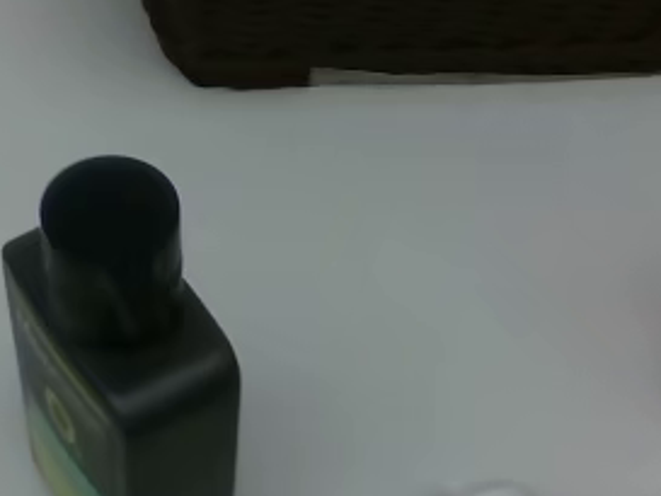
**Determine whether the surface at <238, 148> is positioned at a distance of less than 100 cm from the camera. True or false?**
true

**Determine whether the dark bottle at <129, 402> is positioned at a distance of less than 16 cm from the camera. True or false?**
false

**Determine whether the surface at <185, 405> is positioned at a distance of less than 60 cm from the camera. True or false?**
true

